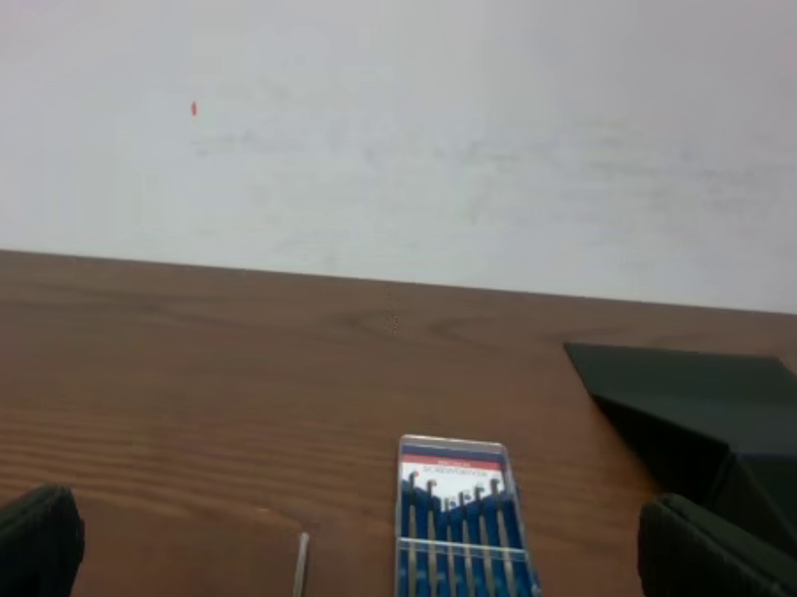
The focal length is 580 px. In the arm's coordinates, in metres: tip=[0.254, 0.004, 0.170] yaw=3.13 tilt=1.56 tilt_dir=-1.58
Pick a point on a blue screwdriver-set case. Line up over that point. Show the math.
Blue screwdriver-set case: pixel (467, 581)
Going straight down, the gripper lands: below the picture
Error right in the picture ≈ 0.063 m
Error up in the picture ≈ 0.123 m
Picture right, in the arm's axes = (cos(yaw), sin(yaw)) = (cos(3.13), sin(3.13)) = (-1.000, 0.012)
Picture up, in the arm's axes = (-sin(yaw), cos(yaw)) = (-0.012, -1.000)
Move = error right * picture right + error up * picture up = 0.063 * (-1.000, 0.012) + 0.123 * (-0.012, -1.000) = (-0.064, -0.122) m
New position = tip + move = (0.254, 0.004) + (-0.064, -0.122) = (0.190, -0.118) m
Length of the move = sqrt((-0.064)^2 + (-0.122)^2) = 0.138 m
Lined up to begin with (within 0.02 m)? 0.138 >= 0.02, so no
